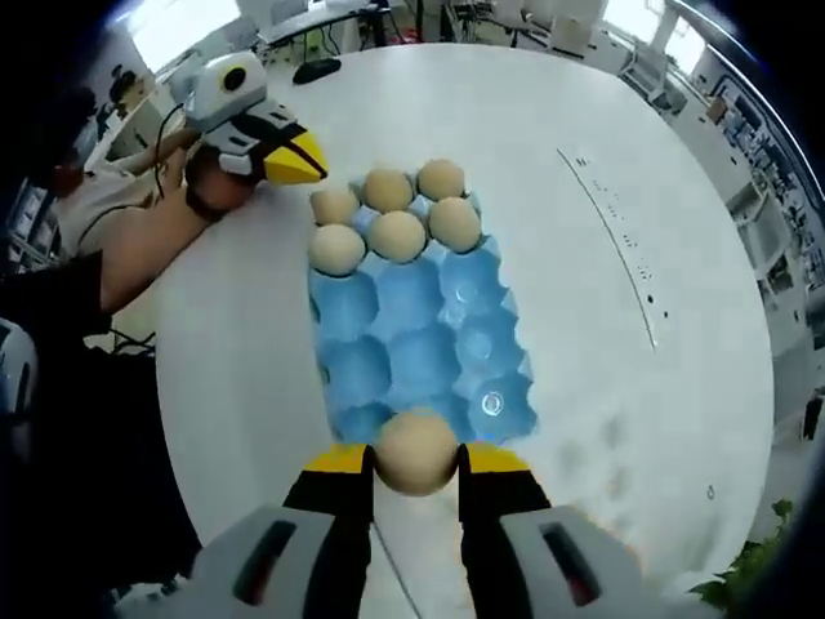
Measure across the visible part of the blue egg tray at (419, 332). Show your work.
Real size ≈ 14.6 cm
Opposite edges: (320, 366), (514, 329)
Size in the image = √((514 - 320)² + (366 - 329)²) = 197 px
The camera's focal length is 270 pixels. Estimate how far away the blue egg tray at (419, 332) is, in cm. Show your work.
Distance from the camera = focal length × real size / size in the image = 270 × 14.6 / 197 = 20.0 cm
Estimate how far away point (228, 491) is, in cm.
18.2
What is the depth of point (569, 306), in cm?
22.8
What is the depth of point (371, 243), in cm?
19.9
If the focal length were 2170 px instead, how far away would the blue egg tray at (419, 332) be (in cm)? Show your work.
Distance from the camera = focal length × real size / size in the image = 2170 × 14.6 / 197 = 160.8 cm
